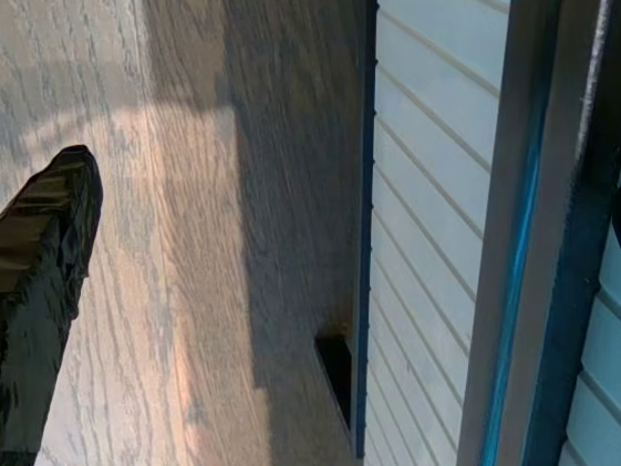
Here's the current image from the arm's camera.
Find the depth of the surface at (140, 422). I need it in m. 0.482 m
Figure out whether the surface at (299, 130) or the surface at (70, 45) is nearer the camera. The surface at (70, 45)
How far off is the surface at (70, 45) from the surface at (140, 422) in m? 0.256 m
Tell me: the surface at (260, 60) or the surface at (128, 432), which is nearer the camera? The surface at (260, 60)
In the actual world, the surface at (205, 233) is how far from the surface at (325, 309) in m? 0.103 m
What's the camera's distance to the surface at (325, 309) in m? 0.479 m
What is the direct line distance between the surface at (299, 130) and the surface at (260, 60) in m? 0.048 m
